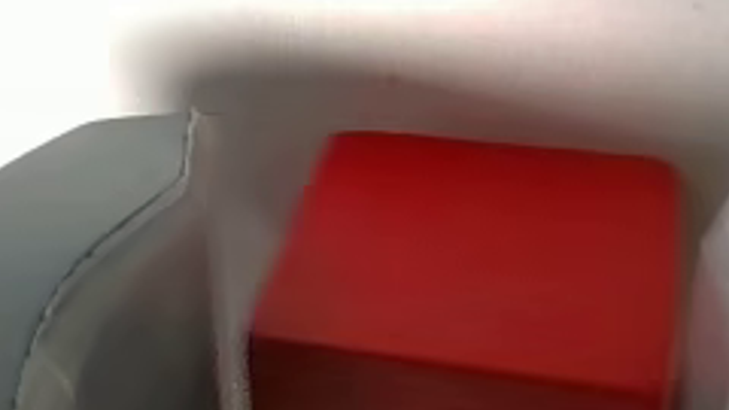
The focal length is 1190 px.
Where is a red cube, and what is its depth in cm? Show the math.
Pixel: (466, 317)
Edges: (250, 359), (669, 369)
Span in pixels = √((669 − 250)² + (369 − 359)²) = 419 px
Physical span ≈ 3.8 cm
Depth = focal length × physical span ÷ span in pixels = 1190 × 3.8 ÷ 419 = 10.8 cm
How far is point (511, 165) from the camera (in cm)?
13.3
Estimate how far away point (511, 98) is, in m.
0.14
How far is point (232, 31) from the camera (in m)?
0.14
